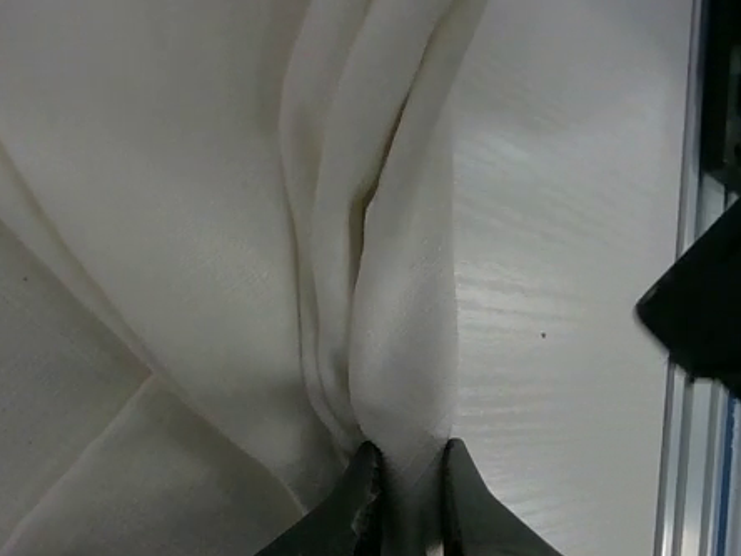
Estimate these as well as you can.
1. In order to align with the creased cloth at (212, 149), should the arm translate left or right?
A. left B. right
A.
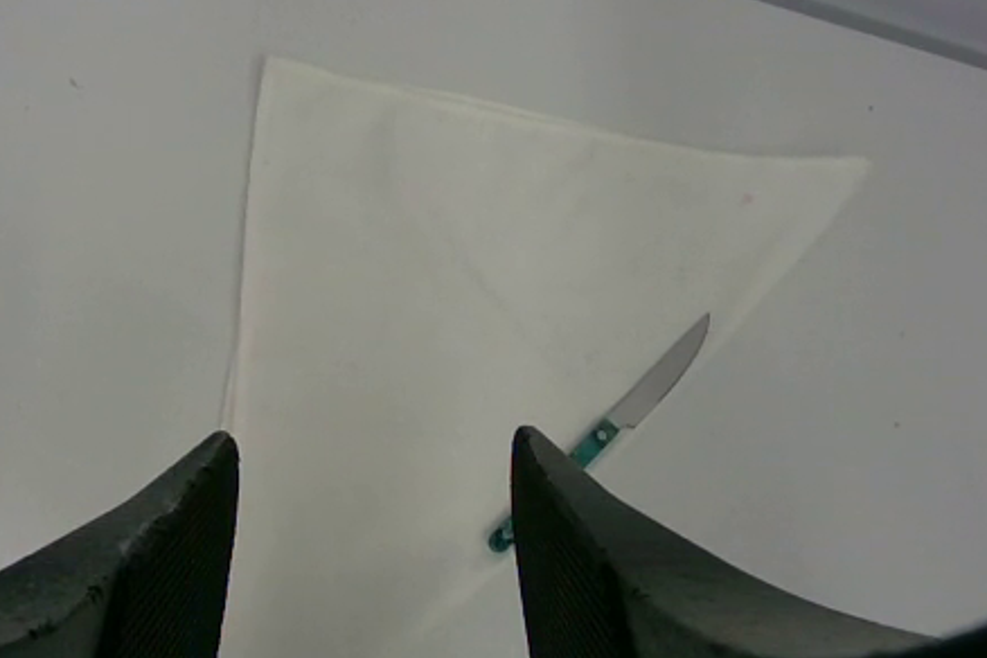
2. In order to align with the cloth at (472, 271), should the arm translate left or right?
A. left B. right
B.
